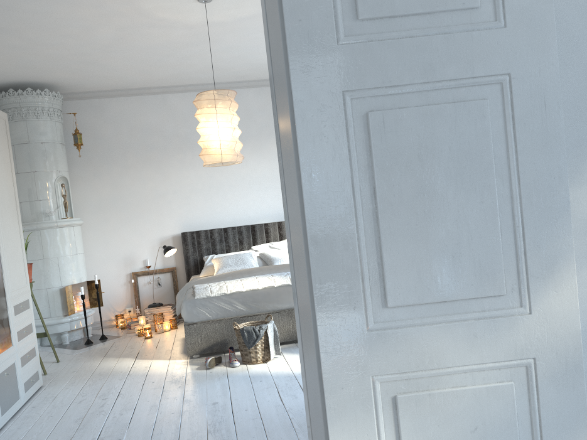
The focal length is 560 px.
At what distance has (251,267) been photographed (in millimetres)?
6149

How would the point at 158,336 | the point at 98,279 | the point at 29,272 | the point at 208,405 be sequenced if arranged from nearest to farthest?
the point at 208,405
the point at 29,272
the point at 158,336
the point at 98,279

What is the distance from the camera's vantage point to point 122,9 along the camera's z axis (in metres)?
4.23

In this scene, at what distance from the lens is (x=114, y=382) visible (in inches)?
171

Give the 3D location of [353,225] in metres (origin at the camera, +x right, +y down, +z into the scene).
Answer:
(0.15, 0.01, 1.39)

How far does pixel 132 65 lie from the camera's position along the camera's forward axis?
5739 millimetres

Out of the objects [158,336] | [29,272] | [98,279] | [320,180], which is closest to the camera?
[320,180]

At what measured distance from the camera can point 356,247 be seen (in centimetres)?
139

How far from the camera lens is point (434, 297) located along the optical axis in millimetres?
1393

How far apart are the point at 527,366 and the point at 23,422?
3386 mm

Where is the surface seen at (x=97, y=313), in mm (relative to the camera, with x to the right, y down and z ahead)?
(-2371, 1133, 6748)

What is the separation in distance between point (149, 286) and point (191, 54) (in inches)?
113

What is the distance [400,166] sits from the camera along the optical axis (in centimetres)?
139

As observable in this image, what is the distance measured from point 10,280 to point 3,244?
277mm

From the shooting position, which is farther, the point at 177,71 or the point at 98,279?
the point at 98,279

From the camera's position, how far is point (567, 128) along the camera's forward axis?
158 cm

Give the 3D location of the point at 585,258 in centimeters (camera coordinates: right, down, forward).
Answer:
(84, 11, 159)

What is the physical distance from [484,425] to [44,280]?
549 centimetres

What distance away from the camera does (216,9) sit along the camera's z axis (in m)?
4.43

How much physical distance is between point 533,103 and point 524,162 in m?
0.15

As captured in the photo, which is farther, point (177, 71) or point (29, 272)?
point (177, 71)

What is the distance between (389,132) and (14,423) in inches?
135
